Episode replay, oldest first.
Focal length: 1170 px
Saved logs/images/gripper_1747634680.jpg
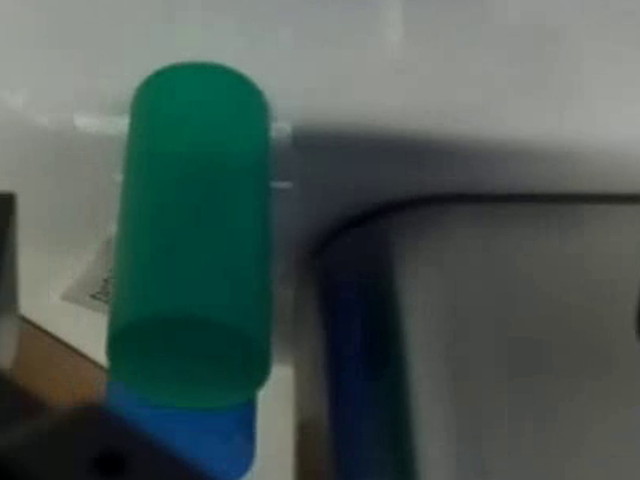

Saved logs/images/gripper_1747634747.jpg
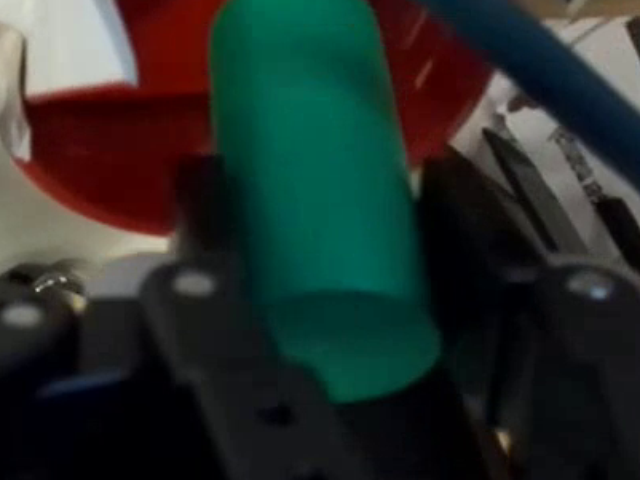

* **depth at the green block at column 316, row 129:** 16.8 cm
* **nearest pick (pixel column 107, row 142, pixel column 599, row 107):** Pixel column 599, row 107
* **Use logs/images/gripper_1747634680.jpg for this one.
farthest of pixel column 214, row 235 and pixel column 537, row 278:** Pixel column 537, row 278
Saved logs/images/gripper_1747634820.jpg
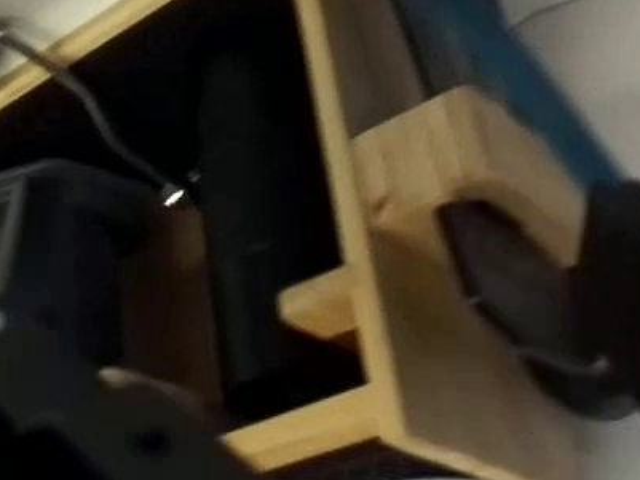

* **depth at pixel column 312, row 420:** 34.2 cm
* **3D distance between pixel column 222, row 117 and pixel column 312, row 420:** 14.6 cm
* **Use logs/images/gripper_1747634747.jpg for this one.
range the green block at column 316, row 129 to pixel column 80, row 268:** 25.9 cm
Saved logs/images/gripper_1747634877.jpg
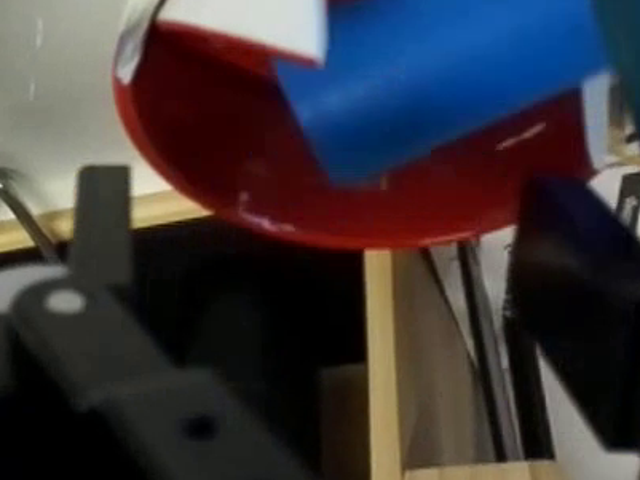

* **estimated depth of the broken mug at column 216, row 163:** 22.3 cm
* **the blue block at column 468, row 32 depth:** 18.5 cm
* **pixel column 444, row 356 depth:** 37.9 cm
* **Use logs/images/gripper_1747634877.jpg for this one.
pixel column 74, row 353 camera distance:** 11.3 cm
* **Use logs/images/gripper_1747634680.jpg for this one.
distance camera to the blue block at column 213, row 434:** 22.7 cm
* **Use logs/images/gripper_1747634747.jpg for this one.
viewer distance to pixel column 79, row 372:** 11.9 cm
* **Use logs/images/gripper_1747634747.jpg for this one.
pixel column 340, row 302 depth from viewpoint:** 15.5 cm
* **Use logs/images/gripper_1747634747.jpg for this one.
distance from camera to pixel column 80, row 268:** 41.1 cm
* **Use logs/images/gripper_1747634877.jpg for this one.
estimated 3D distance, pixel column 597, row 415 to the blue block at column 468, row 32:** 6.3 cm
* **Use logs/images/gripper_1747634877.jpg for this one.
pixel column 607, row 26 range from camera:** 15.6 cm
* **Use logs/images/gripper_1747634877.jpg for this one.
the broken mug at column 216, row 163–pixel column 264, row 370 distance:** 18.5 cm
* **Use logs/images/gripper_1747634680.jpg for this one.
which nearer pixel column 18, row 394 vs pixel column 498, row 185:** Pixel column 18, row 394
